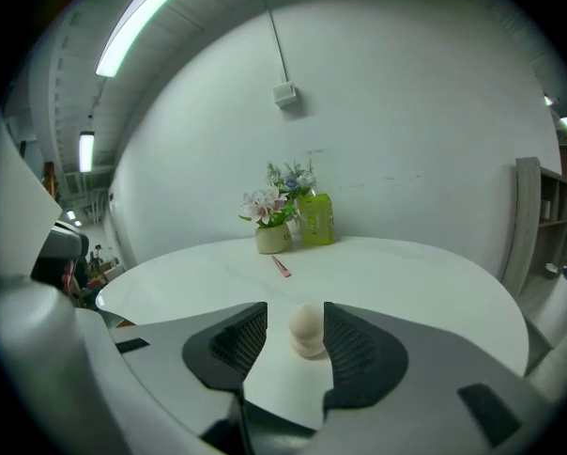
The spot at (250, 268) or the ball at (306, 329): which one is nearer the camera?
ball at (306, 329)

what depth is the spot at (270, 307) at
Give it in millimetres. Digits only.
202

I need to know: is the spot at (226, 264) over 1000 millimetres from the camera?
no

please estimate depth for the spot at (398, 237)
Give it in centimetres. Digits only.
44.2

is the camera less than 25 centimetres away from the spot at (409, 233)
no

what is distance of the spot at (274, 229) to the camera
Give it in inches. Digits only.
16.4

